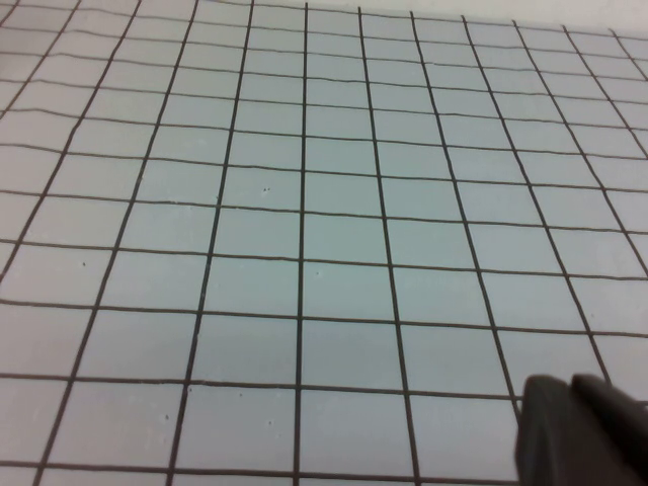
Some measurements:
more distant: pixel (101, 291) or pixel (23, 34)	pixel (23, 34)
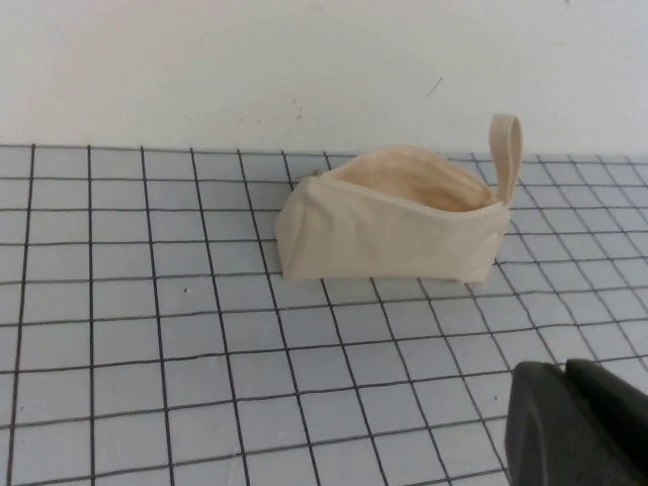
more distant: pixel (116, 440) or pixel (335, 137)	pixel (335, 137)
